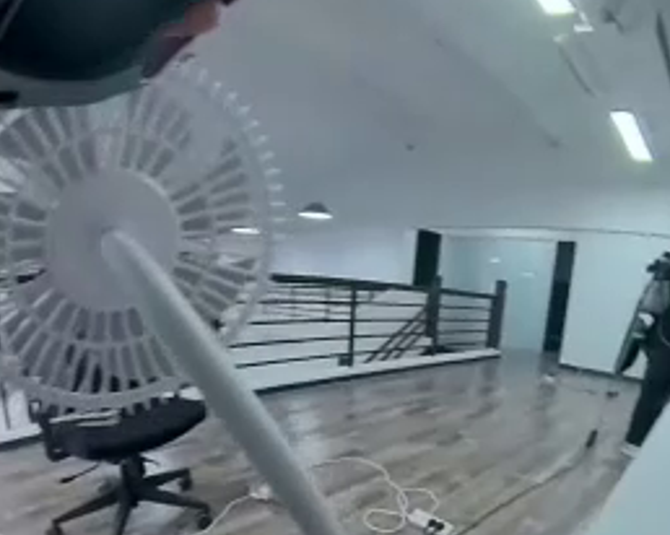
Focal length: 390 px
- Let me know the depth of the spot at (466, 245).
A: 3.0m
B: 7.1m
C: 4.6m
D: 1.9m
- C
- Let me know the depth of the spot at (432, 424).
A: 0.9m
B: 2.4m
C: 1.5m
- B
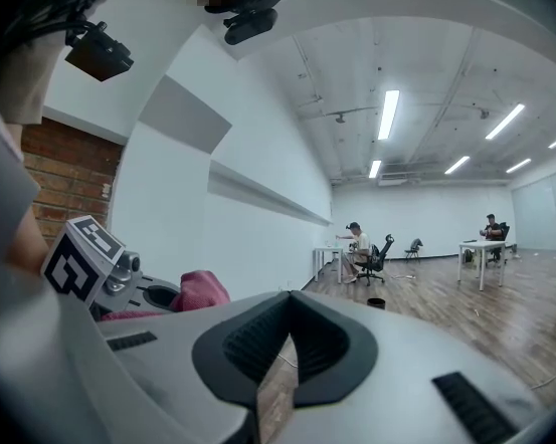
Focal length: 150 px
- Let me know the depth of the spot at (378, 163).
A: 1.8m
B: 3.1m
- B
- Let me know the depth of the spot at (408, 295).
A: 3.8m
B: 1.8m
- B
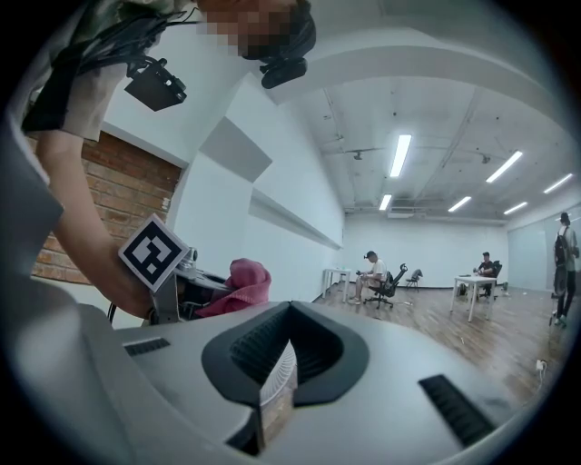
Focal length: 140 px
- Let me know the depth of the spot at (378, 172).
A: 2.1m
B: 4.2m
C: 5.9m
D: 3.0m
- D
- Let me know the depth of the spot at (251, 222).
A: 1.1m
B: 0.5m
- A
